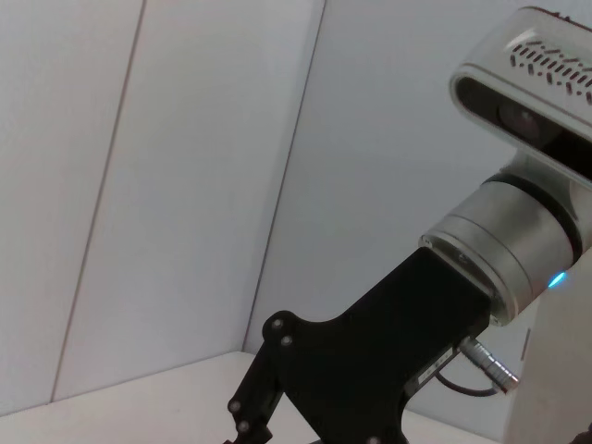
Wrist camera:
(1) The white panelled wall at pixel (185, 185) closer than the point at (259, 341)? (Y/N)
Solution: Y
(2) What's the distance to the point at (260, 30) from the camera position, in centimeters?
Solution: Around 70.2 cm.
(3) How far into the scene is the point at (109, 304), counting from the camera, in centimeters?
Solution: 55.9 cm from the camera.
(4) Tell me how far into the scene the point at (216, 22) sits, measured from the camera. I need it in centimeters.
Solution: 61.2 cm.
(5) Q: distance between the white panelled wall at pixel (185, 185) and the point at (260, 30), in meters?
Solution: They're about 0.225 m apart.
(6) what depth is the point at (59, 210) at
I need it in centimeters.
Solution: About 47.0 cm.
